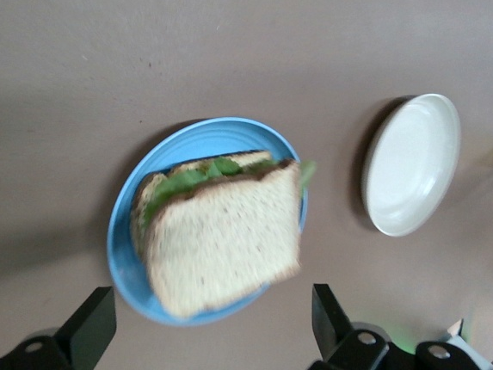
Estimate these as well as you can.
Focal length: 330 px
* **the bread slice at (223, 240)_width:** 13.7 cm
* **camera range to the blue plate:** 30.1 cm
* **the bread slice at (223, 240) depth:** 26.7 cm
